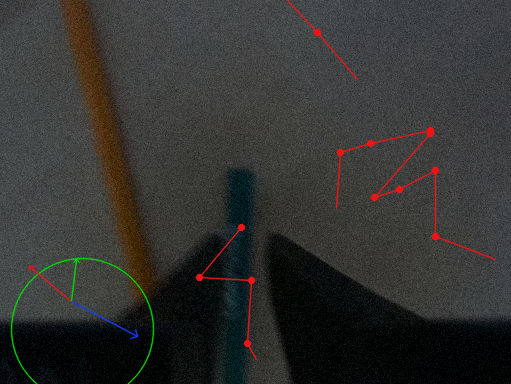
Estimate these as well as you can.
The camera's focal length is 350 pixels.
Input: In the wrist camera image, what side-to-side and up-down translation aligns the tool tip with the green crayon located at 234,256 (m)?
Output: The offset is 0.002 metres to the left and 0.003 metres down.
